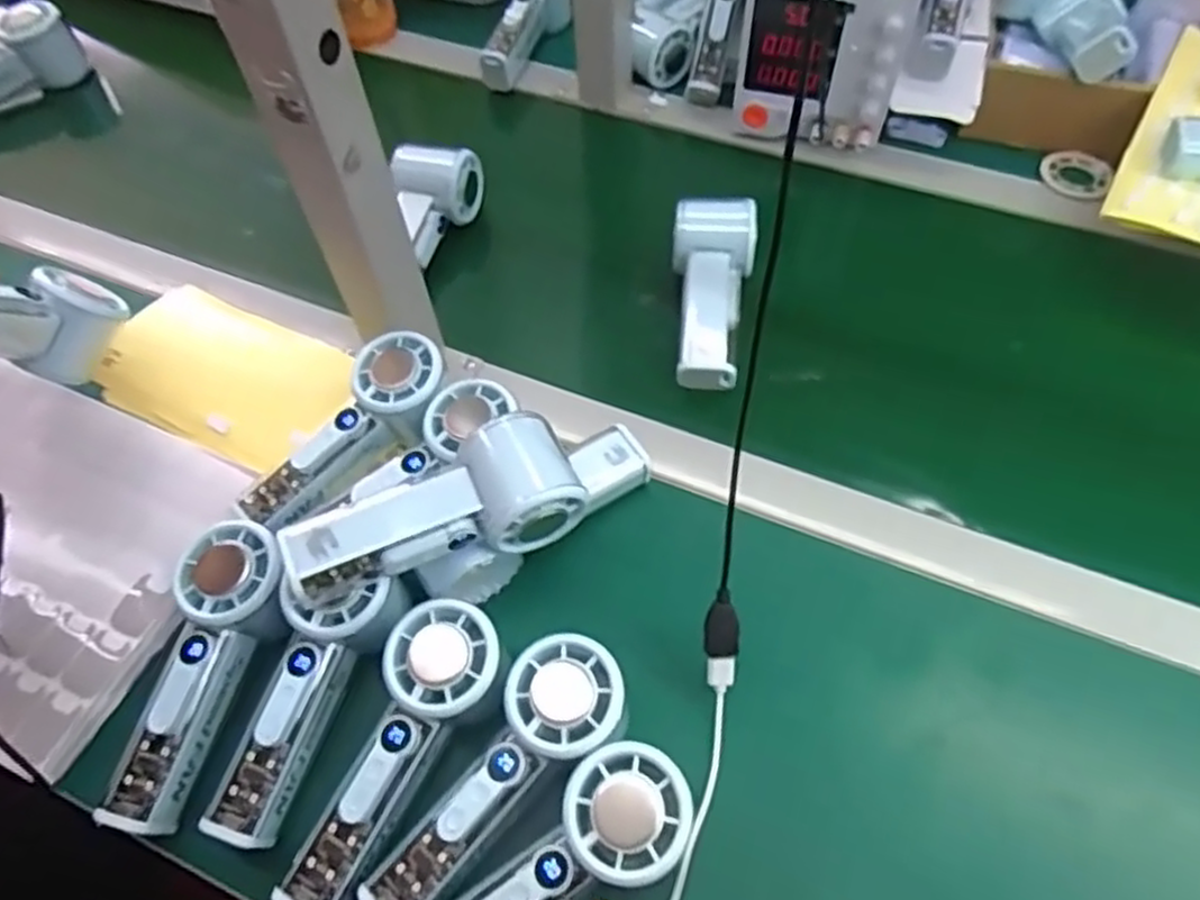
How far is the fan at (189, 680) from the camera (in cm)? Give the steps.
Edge pixels: (257, 522), (149, 837)
Actual span ≈ 17.3 cm
Span in pixels = √((257 − 149)² + (837 − 522)²) = 333 px
Focal length ≈ 790 px
Distance from the camera = focal length × actual span ÷ span in pixels = 790 × 17.3 ÷ 333 = 41.0 cm
